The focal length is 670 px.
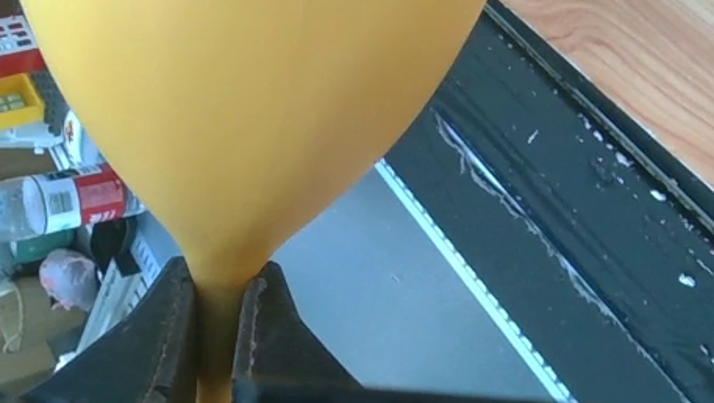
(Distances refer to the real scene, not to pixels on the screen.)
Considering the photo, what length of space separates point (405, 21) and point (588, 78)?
29.7 cm

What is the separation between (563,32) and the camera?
0.375 m

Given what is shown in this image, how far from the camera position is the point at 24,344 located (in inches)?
123.43

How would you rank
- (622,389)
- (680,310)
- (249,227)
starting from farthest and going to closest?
(622,389), (680,310), (249,227)

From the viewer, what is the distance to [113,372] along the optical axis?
0.080 meters

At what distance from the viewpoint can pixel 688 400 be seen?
36.5 centimetres

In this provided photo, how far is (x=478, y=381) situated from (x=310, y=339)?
0.384 m

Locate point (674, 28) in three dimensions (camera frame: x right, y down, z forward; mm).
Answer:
(145, -81, 339)

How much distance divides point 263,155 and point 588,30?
1.003 ft

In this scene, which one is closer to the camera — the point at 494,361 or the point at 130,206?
the point at 494,361

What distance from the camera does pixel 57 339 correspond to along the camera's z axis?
3297 mm

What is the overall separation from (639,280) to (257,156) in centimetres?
31.7

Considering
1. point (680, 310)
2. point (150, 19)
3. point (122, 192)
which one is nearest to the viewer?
point (150, 19)

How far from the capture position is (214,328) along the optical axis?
99mm

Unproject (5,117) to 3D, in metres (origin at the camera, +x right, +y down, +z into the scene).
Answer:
(-0.441, -0.106, 0.780)

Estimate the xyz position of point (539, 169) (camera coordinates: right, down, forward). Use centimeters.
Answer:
(10.0, -1.8, 39.8)

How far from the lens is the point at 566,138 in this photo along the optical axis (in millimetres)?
385

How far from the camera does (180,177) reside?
0.340 feet

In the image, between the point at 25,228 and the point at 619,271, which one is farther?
the point at 25,228

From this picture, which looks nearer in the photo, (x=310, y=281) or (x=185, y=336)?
(x=185, y=336)

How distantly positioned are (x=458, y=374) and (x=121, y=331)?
397 mm

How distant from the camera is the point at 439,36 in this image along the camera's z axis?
10.5cm
